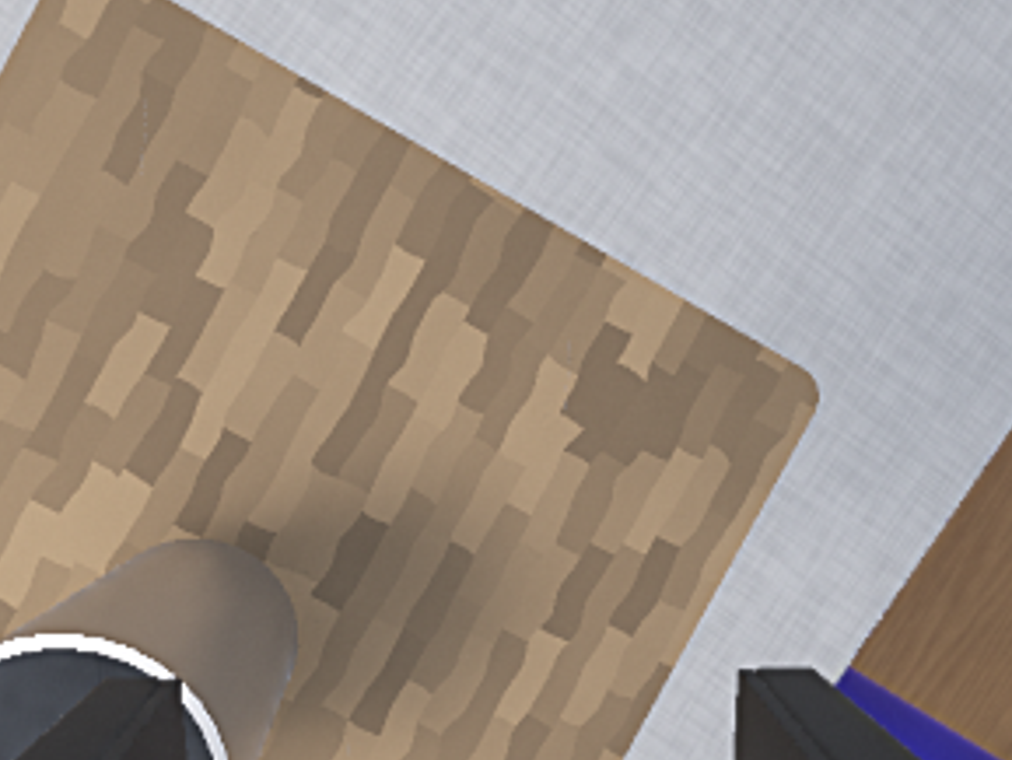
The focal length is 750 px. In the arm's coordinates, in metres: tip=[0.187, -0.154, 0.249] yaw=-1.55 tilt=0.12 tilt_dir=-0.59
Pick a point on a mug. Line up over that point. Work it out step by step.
Mug: at (155, 625)
Going straight down, the gripper lands at: (424, 517)
Error right in the image ~ -0.069 m
Error up in the image ~ -0.009 m
Image right, in the arm's axes = (cos(yaw), sin(yaw)) = (cos(-1.55), sin(-1.55)) = (0.021, -1.000)
Image up, in the arm's axes = (-sin(yaw), cos(yaw)) = (1.000, 0.021)
Move = error right * image right + error up * image up = -0.069 * (0.021, -1.000) + (-0.009) * (1.000, 0.021) = (-0.010, 0.069) m
New position = tip + move = (0.187, -0.154) + (-0.010, 0.069) = (0.177, -0.085) m
Length of the move = sqrt((-0.010)**2 + 0.069**2) = 0.070 m
Lined up to begin with (within 0.02 m)? 0.070 >= 0.02, so no
